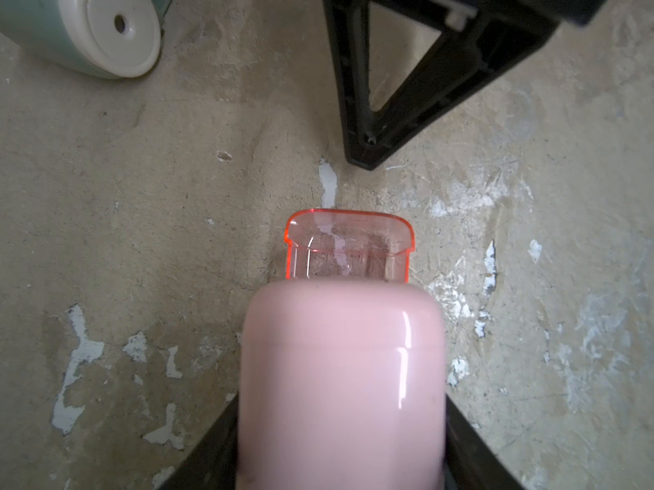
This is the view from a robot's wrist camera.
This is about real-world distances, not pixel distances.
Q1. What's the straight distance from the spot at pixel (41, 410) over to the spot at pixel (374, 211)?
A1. 8.2 inches

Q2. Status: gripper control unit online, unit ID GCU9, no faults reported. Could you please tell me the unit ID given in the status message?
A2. GCU9

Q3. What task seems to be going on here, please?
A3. Handling a pink object with a gripper

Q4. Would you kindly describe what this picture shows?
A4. A smooth pink object sits between dark gripper fingers above a worn, greyish surface, with a clear red plastic piece, a black angular part and a pale green item with a white end nearby.

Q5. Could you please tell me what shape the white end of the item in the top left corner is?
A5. The white end is round, with a small hole in it.

